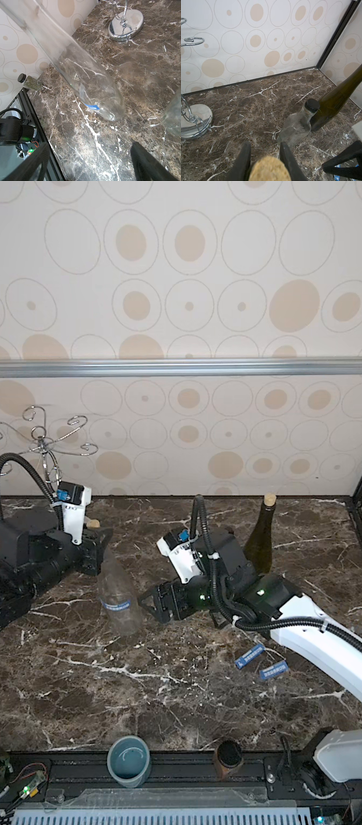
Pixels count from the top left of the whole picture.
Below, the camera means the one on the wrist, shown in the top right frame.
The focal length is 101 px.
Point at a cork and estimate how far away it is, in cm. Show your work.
Pixel: (270, 169)
Edges: (251, 168), (286, 168)
Size in the image = 286 - 251 = 35 px
Physical size ≈ 2.2 cm
Depth = focal length × physical size / size in the image = 101 × 2.2 / 35 = 6.3 cm
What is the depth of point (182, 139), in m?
0.387
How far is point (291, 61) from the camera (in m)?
0.695
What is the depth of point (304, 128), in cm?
25.9
